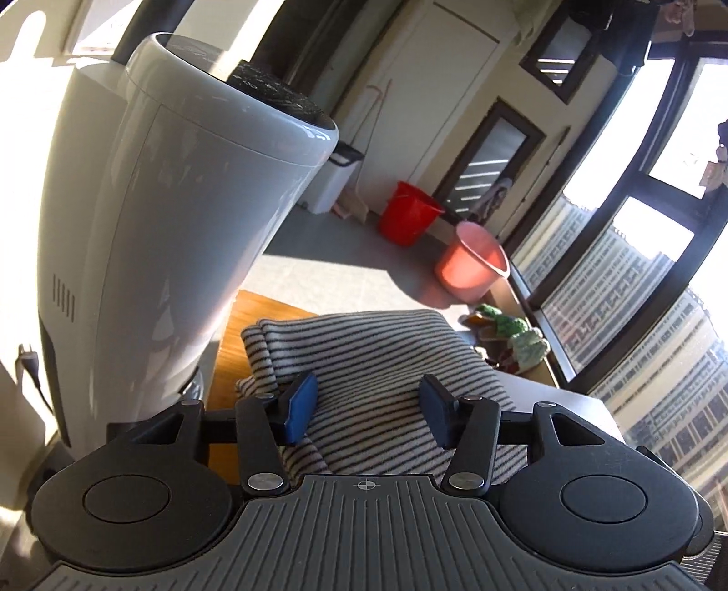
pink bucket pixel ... column 473, row 268
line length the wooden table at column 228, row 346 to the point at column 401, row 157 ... 2.05 m
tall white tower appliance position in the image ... column 182, row 227
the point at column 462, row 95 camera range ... 1.77 m
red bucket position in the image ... column 410, row 214
